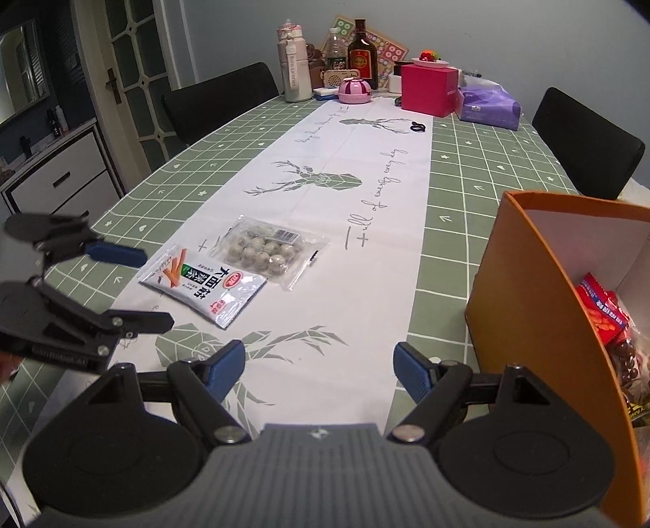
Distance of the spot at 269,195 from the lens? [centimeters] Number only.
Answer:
39.4
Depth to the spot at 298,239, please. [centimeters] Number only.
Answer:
29.9
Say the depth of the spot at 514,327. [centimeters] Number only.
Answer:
14.8
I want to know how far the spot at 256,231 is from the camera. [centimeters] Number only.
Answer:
31.6
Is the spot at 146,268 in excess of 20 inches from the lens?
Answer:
no
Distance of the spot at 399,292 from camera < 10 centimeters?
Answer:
no
